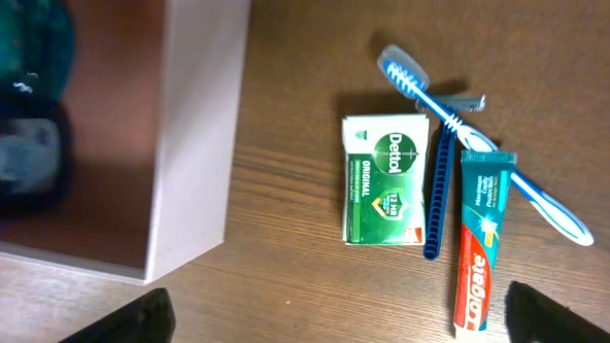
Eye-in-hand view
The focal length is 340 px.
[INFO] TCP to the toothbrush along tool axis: 15.7 cm
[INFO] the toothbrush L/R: right
